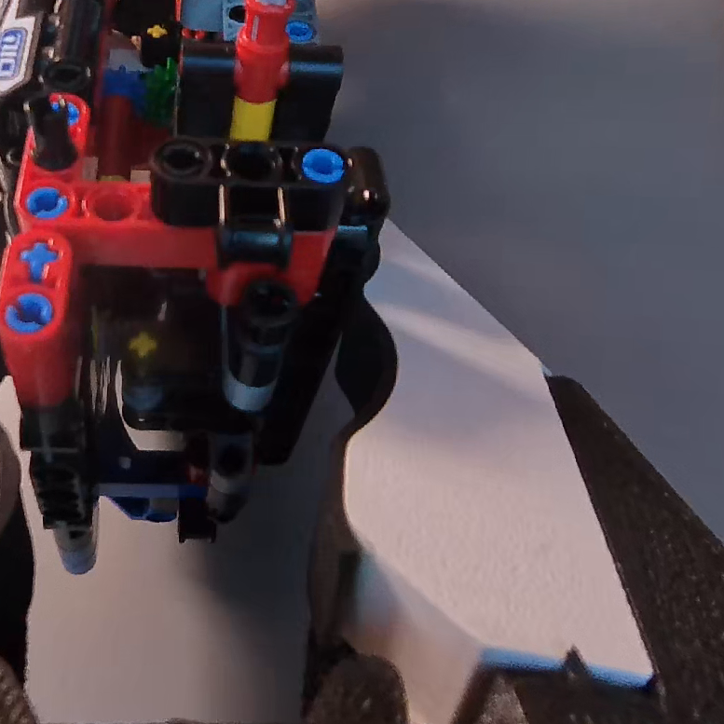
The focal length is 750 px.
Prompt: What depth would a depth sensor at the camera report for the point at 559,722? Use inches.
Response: approximately 2.7 inches

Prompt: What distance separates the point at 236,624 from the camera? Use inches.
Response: approximately 6.8 inches

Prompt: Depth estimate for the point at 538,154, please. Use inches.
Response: approximately 9.6 inches

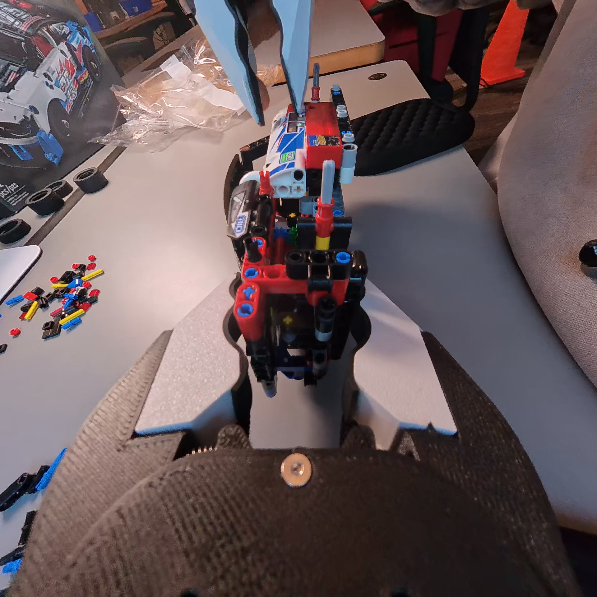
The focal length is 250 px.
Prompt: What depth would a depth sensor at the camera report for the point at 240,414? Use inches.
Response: approximately 2.9 inches

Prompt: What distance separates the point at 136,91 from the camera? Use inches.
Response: approximately 19.0 inches

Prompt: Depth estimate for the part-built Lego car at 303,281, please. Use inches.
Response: approximately 3.5 inches

